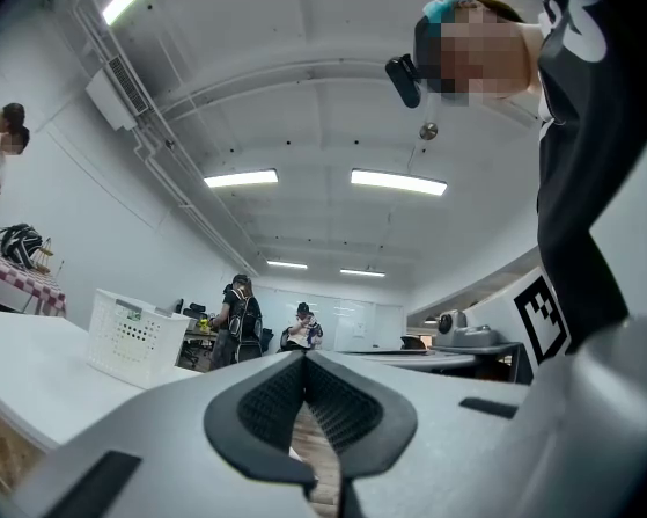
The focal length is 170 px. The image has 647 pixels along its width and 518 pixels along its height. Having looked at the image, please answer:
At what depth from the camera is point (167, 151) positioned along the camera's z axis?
208.0 centimetres

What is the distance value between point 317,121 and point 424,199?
2399mm

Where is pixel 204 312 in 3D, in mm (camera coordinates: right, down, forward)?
(-2472, 1107, 3046)

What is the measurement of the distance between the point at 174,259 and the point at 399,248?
18.346ft

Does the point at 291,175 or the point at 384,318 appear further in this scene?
the point at 384,318

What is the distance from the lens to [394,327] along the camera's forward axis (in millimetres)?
4958

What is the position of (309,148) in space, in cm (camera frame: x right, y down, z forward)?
(-19.1, -175.8, 253.6)

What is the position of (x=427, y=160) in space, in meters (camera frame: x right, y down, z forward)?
(1.664, -1.552, 2.398)

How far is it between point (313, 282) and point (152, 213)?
4674 millimetres

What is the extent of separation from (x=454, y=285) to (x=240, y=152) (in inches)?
188.94

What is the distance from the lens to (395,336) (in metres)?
4.82

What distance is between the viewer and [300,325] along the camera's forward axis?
2.48m

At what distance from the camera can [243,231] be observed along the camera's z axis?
12.294 feet

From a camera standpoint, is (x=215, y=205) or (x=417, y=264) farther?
(x=417, y=264)

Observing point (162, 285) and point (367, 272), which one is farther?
point (367, 272)

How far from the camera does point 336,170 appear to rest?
288.9 cm

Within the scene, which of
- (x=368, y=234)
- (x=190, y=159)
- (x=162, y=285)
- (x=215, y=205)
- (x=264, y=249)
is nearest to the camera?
(x=190, y=159)

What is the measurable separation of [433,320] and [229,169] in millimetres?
8290

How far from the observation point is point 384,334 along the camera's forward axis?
4.88 m

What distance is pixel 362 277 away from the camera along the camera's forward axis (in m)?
5.70

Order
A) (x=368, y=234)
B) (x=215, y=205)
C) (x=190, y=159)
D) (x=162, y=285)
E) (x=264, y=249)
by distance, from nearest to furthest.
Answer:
(x=190, y=159) < (x=162, y=285) < (x=215, y=205) < (x=368, y=234) < (x=264, y=249)

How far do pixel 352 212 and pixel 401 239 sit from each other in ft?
5.22

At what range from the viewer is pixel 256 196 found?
3610 millimetres
